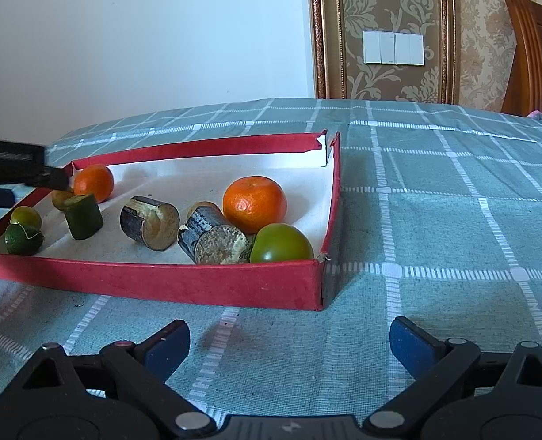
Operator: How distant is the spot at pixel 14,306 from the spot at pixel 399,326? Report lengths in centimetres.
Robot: 26.2cm.
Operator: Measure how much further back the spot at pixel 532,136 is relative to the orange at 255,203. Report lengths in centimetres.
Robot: 18.0cm.
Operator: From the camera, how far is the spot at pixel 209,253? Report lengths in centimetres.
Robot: 18.8cm.
